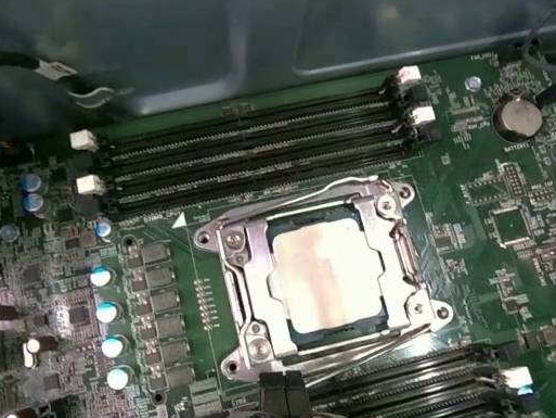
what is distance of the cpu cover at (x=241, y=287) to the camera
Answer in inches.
about 7.1 in
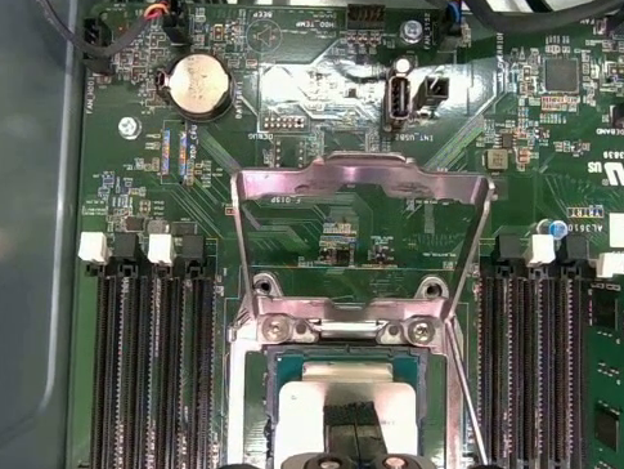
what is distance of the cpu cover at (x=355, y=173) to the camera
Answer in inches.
about 4.5 in
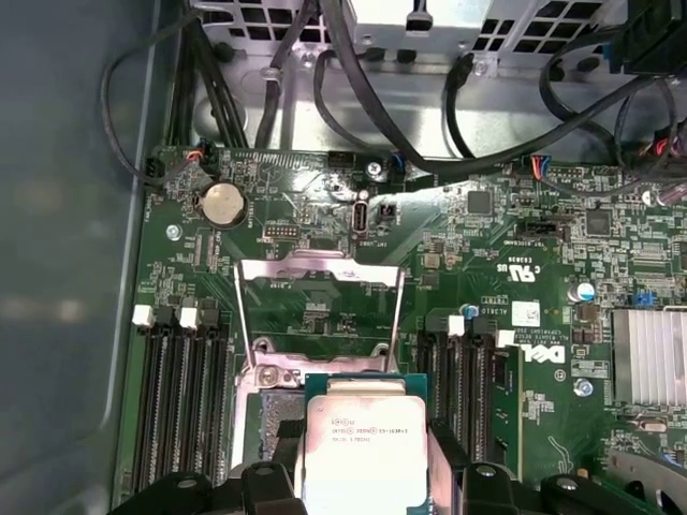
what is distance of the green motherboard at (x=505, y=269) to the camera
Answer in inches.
about 8.0 in
